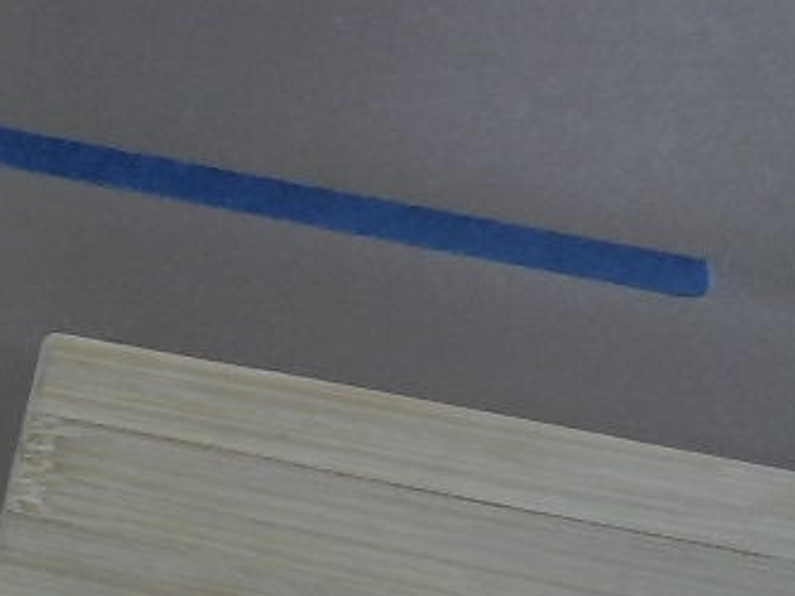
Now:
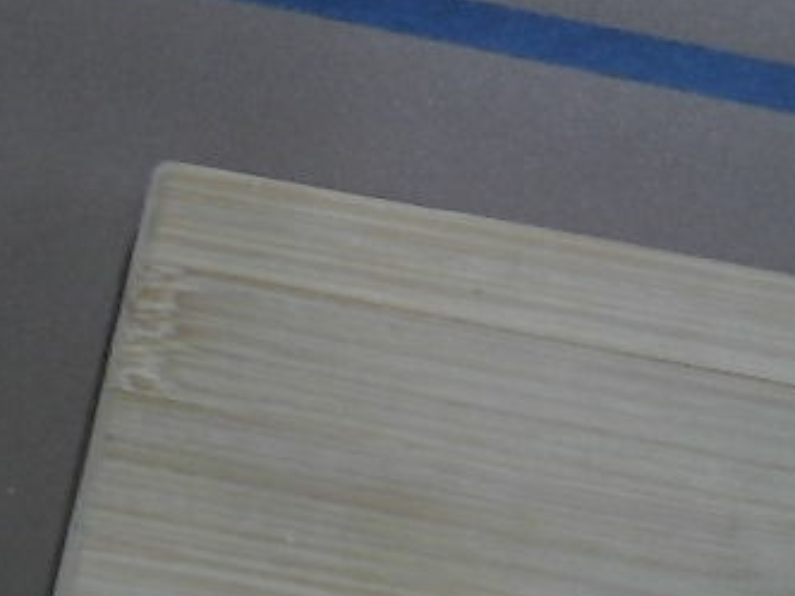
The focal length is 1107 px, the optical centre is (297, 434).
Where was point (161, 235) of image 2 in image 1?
[45, 393]
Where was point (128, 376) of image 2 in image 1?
[18, 502]
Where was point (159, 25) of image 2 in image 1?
[61, 212]
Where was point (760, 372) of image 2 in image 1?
[501, 498]
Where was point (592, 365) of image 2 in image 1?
[369, 492]
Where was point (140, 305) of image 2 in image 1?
[28, 447]
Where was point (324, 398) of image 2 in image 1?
[164, 518]
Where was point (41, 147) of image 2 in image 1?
out of view
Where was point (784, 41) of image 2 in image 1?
[560, 213]
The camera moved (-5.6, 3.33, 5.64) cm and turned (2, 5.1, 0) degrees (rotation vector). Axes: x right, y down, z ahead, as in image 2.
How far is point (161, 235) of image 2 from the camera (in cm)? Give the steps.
In image 1: (45, 393)
Lens distortion: small
With the camera's turn undone = (45, 393) rotated by (-2, -5.1, 0) degrees = (-61, 431)
Parallax in x = -61 - 161 = -222 px
Pixels from centre = -61 - 297 = -358 px
Depth = (focal length · move right - pixels from centre · move ahead) / parallax = (1107 · (-5.6) - (-358) · 5.64) / (-222) = (-6199.2 - (-2019.12)) / (-222) = -4180.08 / (-222) = 18.8 cm
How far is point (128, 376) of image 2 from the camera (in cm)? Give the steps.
In image 1: (18, 502)
Lens distortion: small
With the camera's turn undone = (18, 502) rotated by (-2, -5.1, 0) degrees = (-90, 543)
Parallax in x = -90 - 128 = -218 px
Pixels from centre = -90 - 297 = -387 px
Depth = (focal length · move right - pixels from centre · move ahead) / parallax = (1107 · (-5.6) - (-387) · 5.64) / (-218) = (-6199.2 - (-2182.68)) / (-218) = -4016.52 / (-218) = 18.4 cm
